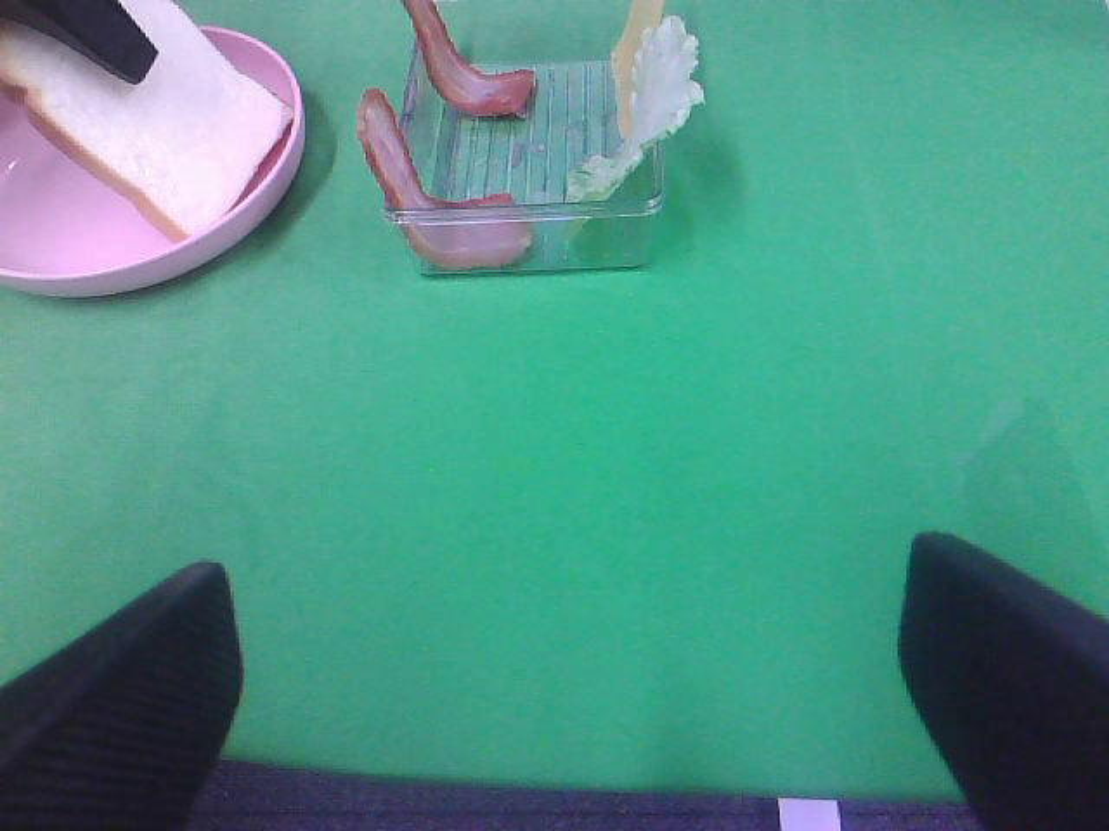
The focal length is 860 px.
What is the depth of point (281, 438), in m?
0.394
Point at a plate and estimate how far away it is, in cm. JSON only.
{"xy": [75, 241], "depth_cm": 46.9}
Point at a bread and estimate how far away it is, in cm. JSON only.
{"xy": [179, 142], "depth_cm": 47.0}
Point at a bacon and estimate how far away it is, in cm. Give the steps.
Pixel: (479, 94)
Opposite edges: (417, 33), (525, 111)
Size in the image = √((525 - 417)² + (111 - 33)²) = 133 px
Real size ≈ 7.2 cm
Depth = focal length · real size / size in the image = 860 · 7.2 / 133 = 46.6 cm
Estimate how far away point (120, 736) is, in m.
0.091
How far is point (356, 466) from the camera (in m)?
0.383
